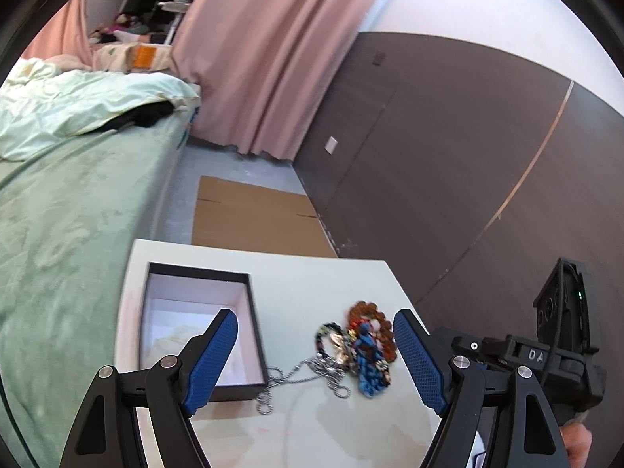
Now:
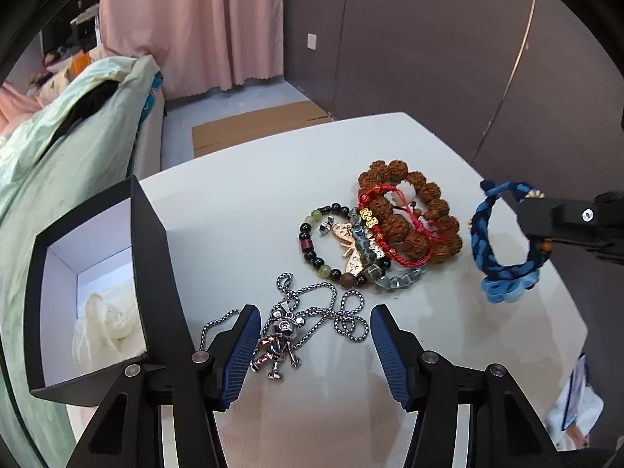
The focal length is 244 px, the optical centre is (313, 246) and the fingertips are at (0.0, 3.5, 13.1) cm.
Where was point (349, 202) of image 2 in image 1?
[340, 322]
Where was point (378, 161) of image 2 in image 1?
[362, 301]
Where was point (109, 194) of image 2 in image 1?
[221, 272]
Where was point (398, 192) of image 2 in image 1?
[370, 324]
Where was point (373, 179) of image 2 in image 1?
[358, 312]
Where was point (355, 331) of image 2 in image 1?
[340, 391]
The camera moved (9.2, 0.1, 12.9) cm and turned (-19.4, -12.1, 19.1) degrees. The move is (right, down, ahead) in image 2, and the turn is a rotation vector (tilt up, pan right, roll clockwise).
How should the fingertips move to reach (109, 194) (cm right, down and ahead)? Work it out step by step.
Match in image 1: (221, 272)
Lens distortion: too large to triangulate
Depth ≈ 11.4 cm
Right of the camera ≈ -13.3 cm
Down from the camera ≈ -3.4 cm
From the fingertips = (right, down, depth) - fingertips = (-13.3, -3.4, 11.4) - (0.0, 3.5, 13.1) = (-13.3, -6.9, -1.7) cm
Between the fingers? no
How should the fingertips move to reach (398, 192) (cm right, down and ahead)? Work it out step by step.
Match in image 1: (370, 324)
Lens distortion: too large to triangulate
Depth ≈ 15.4 cm
Right of the camera ≈ 5.7 cm
Down from the camera ≈ -3.6 cm
From the fingertips = (right, down, depth) - fingertips = (5.7, -3.6, 15.4) - (0.0, 3.5, 13.1) = (5.7, -7.1, 2.3) cm
Between the fingers? no
